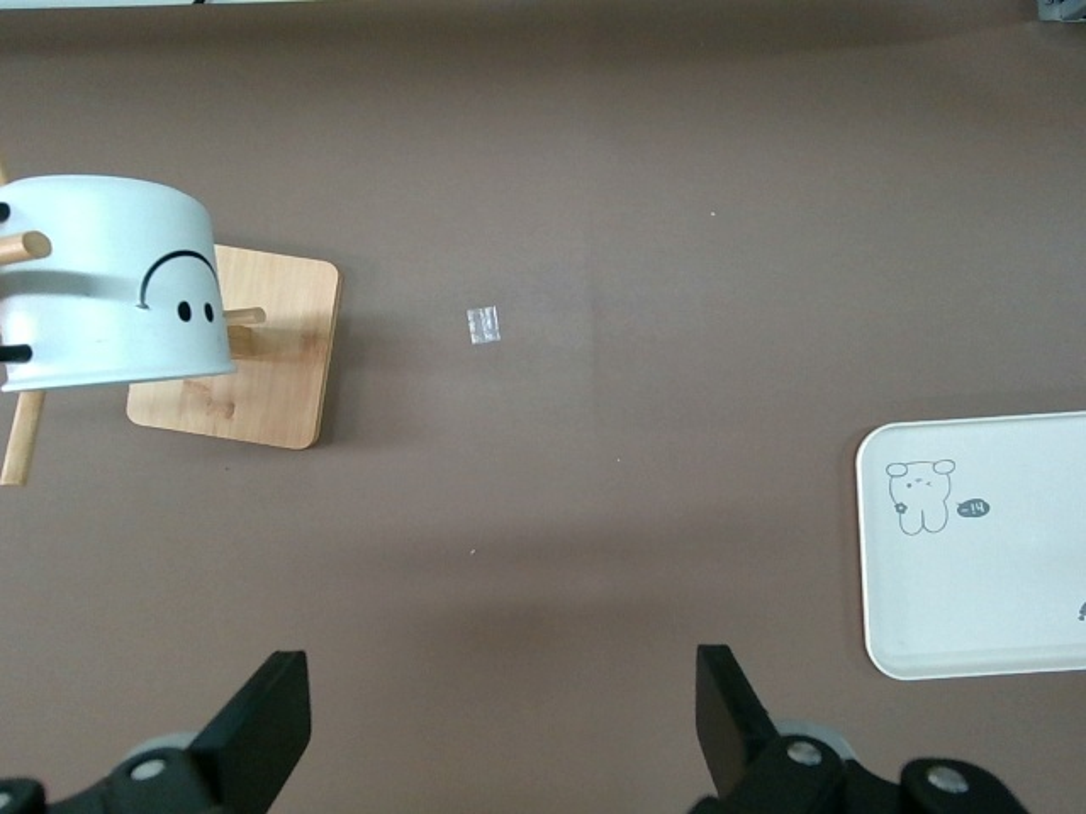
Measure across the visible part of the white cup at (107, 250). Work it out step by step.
Real size ≈ 8.7 cm
Edge pixels: (101, 177), (118, 381)
Size in pixels = √((118 − 101)² + (381 − 177)²) = 205 px
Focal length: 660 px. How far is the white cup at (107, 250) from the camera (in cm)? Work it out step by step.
Depth = focal length × real size / size in pixels = 660 × 8.7 / 205 = 28.0 cm
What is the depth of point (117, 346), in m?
0.277
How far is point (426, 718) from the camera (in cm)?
56.5
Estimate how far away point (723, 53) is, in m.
0.555
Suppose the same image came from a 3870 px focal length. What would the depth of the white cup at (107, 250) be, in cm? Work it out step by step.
Depth = focal length × real size / size in pixels = 3870 × 8.7 / 205 = 164.2 cm
